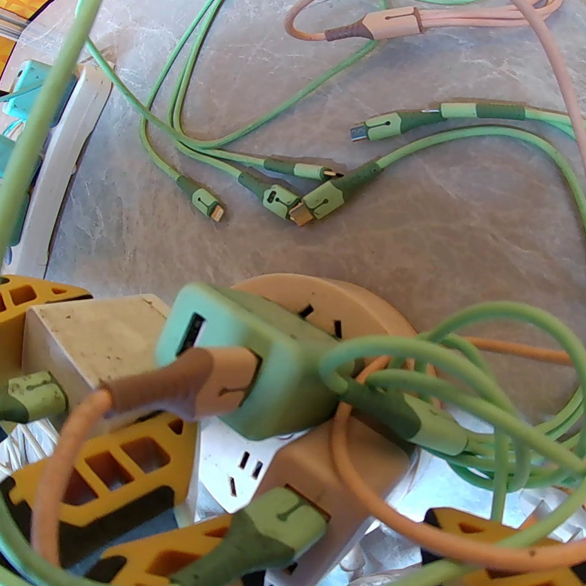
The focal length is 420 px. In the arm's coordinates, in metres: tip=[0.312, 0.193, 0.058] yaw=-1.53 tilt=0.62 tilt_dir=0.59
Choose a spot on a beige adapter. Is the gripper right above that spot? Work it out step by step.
Beige adapter: pixel (308, 465)
Where the gripper would land: (340, 512)
Gap right in the picture: about -0.003 m
Gap up in the picture: about 0.015 m
Picture right, in the arm's axes = (cos(yaw), sin(yaw)) = (cos(-1.53), sin(-1.53)) = (0.041, -0.999)
Picture up, in the arm's axes = (-sin(yaw), cos(yaw)) = (0.999, 0.041)
Move = gap right * picture right + gap up * picture up = -0.003 * (0.041, -0.999) + 0.015 * (0.999, 0.041) = (0.015, 0.004) m
New position = tip + move = (0.312, 0.193) + (0.015, 0.004) = (0.327, 0.197) m
Length of the move = sqrt(0.015^2 + 0.004^2) = 0.016 m
Lined up (within 0.02 m)? 0.016 < 0.02, so yes
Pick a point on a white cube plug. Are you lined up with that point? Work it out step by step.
White cube plug: pixel (91, 336)
Where the gripper would land: (340, 512)
Gap right in the picture: about -0.071 m
Gap up in the picture: about 0.041 m
Picture right, in the arm's axes = (cos(yaw), sin(yaw)) = (cos(-1.53), sin(-1.53)) = (0.041, -0.999)
Picture up, in the arm's axes = (-sin(yaw), cos(yaw)) = (0.999, 0.041)
Move = gap right * picture right + gap up * picture up = -0.071 * (0.041, -0.999) + 0.041 * (0.999, 0.041) = (0.038, 0.073) m
New position = tip + move = (0.312, 0.193) + (0.038, 0.073) = (0.350, 0.266) m
Length of the move = sqrt(0.038^2 + 0.073^2) = 0.082 m
Lined up (within 0.02 m)? 0.082 >= 0.02, so no
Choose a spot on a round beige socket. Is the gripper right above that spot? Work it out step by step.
Round beige socket: pixel (361, 312)
Where the gripper would land: (340, 512)
Gap right in the picture: about -0.006 m (measured parallel to the ground, though from here the point appears right of the landing spot)
Gap up in the picture: about 0.048 m
Picture right, in the arm's axes = (cos(yaw), sin(yaw)) = (cos(-1.53), sin(-1.53)) = (0.041, -0.999)
Picture up, in the arm's axes = (-sin(yaw), cos(yaw)) = (0.999, 0.041)
Move = gap right * picture right + gap up * picture up = -0.006 * (0.041, -0.999) + 0.048 * (0.999, 0.041) = (0.048, 0.008) m
New position = tip + move = (0.312, 0.193) + (0.048, 0.008) = (0.360, 0.201) m
Length of the move = sqrt(0.048^2 + 0.008^2) = 0.049 m
Lined up (within 0.02 m)? 0.049 >= 0.02, so no
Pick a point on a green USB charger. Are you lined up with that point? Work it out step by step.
Green USB charger: pixel (283, 372)
Where the gripper would land: (340, 512)
Gap right in the picture: about -0.009 m
Gap up in the picture: about 0.035 m
Picture right, in the arm's axes = (cos(yaw), sin(yaw)) = (cos(-1.53), sin(-1.53)) = (0.041, -0.999)
Picture up, in the arm's axes = (-sin(yaw), cos(yaw)) = (0.999, 0.041)
Move = gap right * picture right + gap up * picture up = -0.009 * (0.041, -0.999) + 0.035 * (0.999, 0.041) = (0.035, 0.010) m
New position = tip + move = (0.312, 0.193) + (0.035, 0.010) = (0.347, 0.203) m
Length of the move = sqrt(0.035^2 + 0.010^2) = 0.036 m
Lined up (within 0.02 m)? 0.036 >= 0.02, so no
